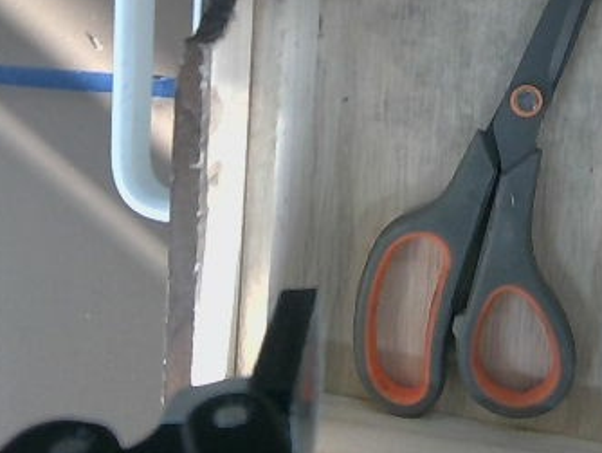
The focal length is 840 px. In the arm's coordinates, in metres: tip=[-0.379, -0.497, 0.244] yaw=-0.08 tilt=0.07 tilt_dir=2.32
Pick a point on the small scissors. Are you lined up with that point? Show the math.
Small scissors: at (473, 233)
Where the gripper would land: (468, 179)
Offset right in the image ≈ 0.000 m
Offset up in the image ≈ -0.018 m
Image right, in the arm's axes = (cos(yaw), sin(yaw)) = (cos(-0.08), sin(-0.08)) = (0.997, -0.080)
Image up, in the arm's axes = (-sin(yaw), cos(yaw)) = (0.080, 0.997)
Move = offset right × image right + offset up × image up = 0.000 × (0.997, -0.080) + (-0.018) × (0.080, 0.997) = (-0.001, -0.018) m
New position = tip + move = (-0.379, -0.497) + (-0.001, -0.018) = (-0.380, -0.515) m
Distance to move = √((-0.001)² + (-0.018)²) = 0.018 m
Lined up (within 0.02 m)? 0.018 < 0.02, so yes
